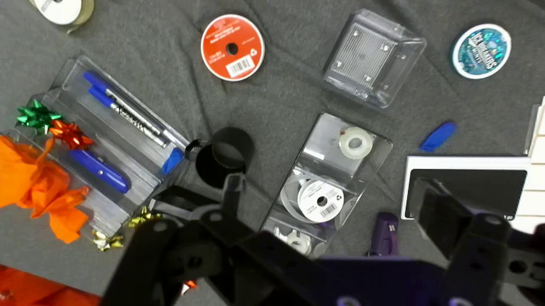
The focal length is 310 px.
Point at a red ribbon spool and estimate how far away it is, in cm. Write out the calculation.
Position in the image: (219, 45)
Opposite edges: (200, 47), (265, 47)
Size in pixels = 265 - 200 = 65 px
Physical size ≈ 10.4 cm
Distance = focal length * physical size / size in pixels = 310 * 10.4 / 65 = 49.6 cm
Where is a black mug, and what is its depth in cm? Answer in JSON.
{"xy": [238, 142], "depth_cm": 50.8}
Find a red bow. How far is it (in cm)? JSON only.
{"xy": [70, 133], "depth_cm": 53.7}
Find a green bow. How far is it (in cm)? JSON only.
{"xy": [37, 117], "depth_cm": 53.1}
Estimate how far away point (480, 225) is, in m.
0.110
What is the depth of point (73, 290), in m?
0.811
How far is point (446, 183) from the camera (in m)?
0.562
